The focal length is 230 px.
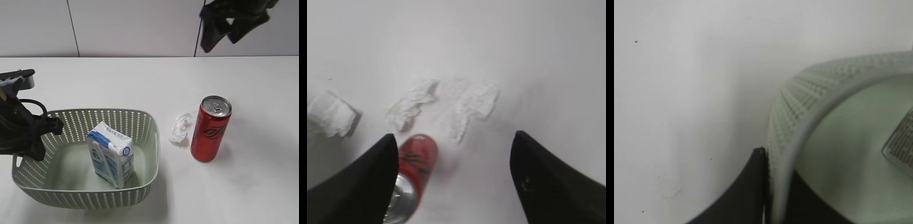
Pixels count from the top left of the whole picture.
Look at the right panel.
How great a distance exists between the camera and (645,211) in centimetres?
21.3

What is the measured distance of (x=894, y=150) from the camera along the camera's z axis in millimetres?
181

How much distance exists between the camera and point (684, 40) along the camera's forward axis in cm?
19.1

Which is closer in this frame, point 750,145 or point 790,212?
point 790,212

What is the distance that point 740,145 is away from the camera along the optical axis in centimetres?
21.6

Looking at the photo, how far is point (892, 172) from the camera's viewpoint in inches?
7.23

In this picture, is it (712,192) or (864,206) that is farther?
(712,192)

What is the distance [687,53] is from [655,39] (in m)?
0.03

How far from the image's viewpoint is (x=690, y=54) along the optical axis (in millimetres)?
194

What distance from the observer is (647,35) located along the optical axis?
0.19 m

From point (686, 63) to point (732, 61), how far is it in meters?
0.04

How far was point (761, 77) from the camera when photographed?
20.8 centimetres

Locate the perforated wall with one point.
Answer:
(801, 107)

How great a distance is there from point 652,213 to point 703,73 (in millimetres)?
139

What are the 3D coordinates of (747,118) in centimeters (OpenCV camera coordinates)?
(-1.5, 1.3, 21.2)

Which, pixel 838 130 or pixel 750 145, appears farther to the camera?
pixel 750 145

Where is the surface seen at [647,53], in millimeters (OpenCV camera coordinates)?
(-94, -41, 188)

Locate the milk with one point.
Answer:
(901, 142)

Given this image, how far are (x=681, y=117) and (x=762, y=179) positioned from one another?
133 millimetres
